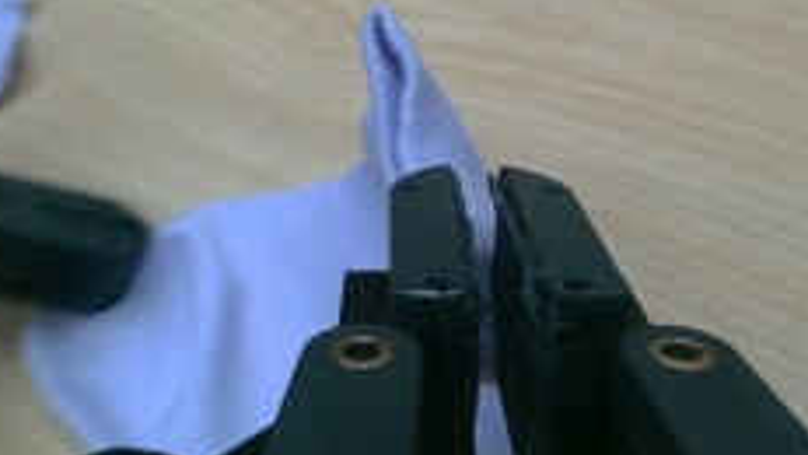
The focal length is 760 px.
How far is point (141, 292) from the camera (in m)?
0.190
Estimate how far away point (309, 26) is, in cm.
25.5
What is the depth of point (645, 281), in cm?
17.9
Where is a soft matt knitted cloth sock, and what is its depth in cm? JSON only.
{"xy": [159, 372], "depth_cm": 17.6}
